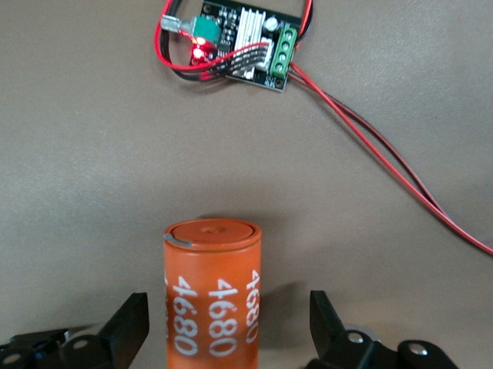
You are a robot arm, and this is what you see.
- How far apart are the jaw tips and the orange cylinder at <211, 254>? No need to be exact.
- Something like 6 centimeters.
